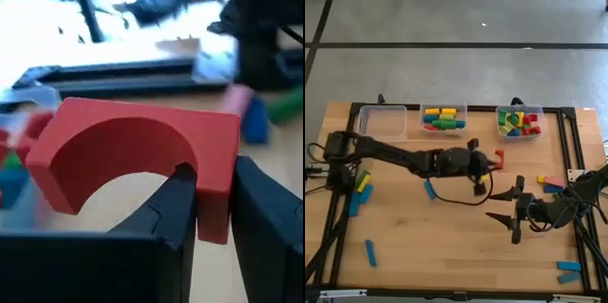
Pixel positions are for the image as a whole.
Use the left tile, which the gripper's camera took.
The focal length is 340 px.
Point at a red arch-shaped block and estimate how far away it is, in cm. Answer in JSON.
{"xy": [134, 150], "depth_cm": 11.4}
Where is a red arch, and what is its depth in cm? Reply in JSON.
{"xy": [214, 200], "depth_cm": 8.8}
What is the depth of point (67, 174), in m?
0.103
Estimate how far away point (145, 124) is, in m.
0.106
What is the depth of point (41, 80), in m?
0.550
